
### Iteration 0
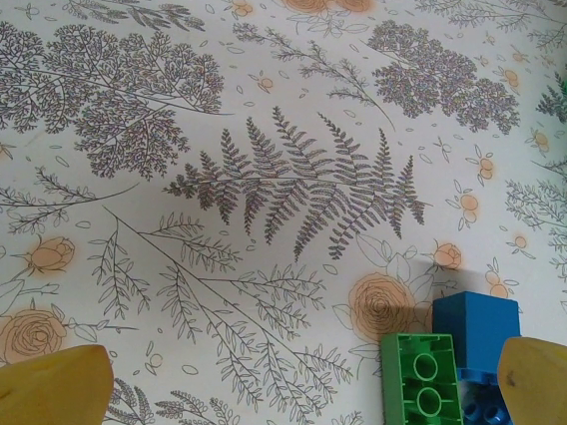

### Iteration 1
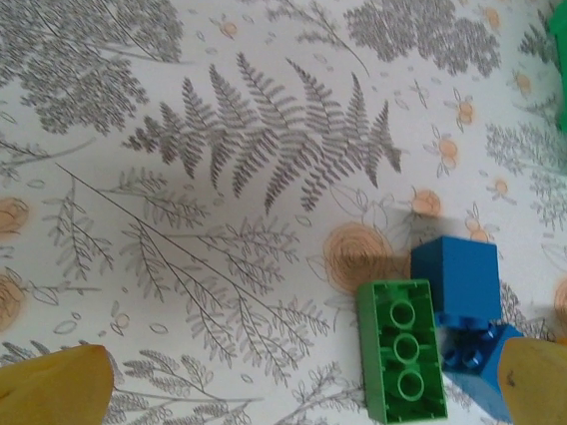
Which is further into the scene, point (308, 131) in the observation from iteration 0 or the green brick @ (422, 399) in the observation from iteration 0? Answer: point (308, 131) in the observation from iteration 0
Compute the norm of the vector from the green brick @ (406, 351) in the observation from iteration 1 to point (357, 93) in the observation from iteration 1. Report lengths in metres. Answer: approximately 0.156 m
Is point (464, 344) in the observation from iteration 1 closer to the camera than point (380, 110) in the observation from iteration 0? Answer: yes
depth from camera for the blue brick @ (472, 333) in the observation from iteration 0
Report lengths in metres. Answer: approximately 0.188 m
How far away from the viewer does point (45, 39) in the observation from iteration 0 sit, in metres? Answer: approximately 0.240 m
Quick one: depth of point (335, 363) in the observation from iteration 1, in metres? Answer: approximately 0.192 m
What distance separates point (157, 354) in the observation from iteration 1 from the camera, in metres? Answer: approximately 0.178 m
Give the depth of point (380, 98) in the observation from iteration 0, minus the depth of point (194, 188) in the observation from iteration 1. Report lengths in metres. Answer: 0.068 m
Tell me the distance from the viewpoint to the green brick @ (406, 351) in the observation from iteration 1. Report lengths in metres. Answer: approximately 0.184 m
